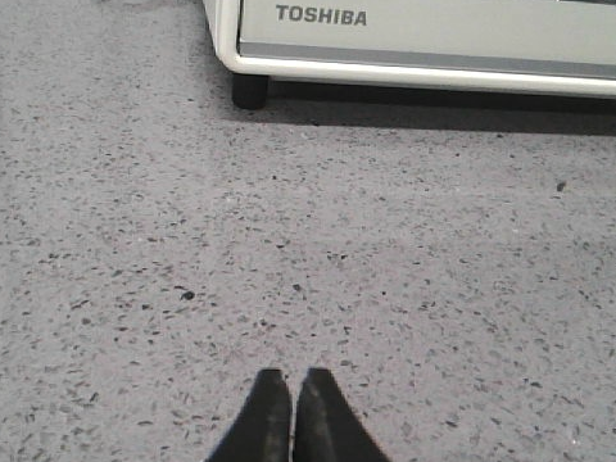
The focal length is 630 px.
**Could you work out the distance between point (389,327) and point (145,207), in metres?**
0.102 m.

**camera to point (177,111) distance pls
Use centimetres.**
30.3 cm.

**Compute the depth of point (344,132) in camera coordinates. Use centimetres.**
30.2 cm.

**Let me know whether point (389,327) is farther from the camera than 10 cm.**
Yes.

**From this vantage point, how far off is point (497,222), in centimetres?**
25.2 cm.

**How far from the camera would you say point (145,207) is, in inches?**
9.3 in.

